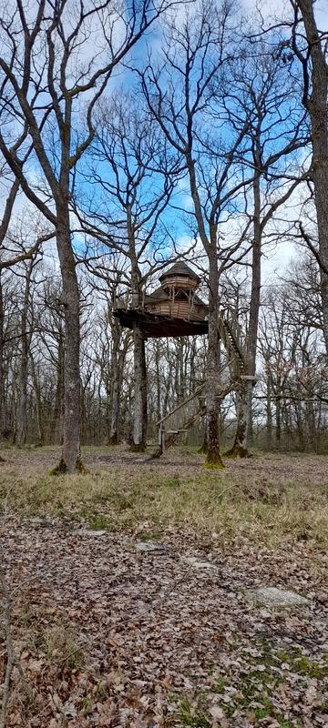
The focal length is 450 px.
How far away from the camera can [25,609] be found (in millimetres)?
3725

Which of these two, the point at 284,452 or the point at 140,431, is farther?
the point at 284,452

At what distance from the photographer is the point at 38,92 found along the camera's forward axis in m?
11.5

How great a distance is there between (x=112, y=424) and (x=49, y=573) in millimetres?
18743

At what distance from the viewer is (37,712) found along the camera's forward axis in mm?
2664

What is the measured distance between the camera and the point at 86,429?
3447 cm

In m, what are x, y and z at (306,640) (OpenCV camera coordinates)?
(1.14, 2.21, 3.61)

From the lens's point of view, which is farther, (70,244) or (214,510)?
(70,244)

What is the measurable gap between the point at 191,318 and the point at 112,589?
13.0 meters

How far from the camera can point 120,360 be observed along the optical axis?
24422 millimetres

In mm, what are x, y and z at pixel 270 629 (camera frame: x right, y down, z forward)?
(884, 2212, 3758)

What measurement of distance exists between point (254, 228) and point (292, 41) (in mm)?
8958

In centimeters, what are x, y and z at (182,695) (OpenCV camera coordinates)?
(12, 211, 286)

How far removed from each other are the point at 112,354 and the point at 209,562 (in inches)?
833

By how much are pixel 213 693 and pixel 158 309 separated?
14.7 metres

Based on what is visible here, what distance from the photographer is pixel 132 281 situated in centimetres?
1769

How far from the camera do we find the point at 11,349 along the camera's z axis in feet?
95.8

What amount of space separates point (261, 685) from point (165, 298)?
571 inches

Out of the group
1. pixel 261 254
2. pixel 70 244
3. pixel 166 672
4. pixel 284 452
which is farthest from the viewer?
pixel 284 452

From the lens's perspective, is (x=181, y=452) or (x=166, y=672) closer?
(x=166, y=672)

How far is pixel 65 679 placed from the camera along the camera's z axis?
2979 millimetres

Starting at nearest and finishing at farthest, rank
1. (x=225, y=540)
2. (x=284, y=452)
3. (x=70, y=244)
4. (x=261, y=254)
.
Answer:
(x=225, y=540)
(x=70, y=244)
(x=261, y=254)
(x=284, y=452)

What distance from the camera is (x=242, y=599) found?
4281 mm
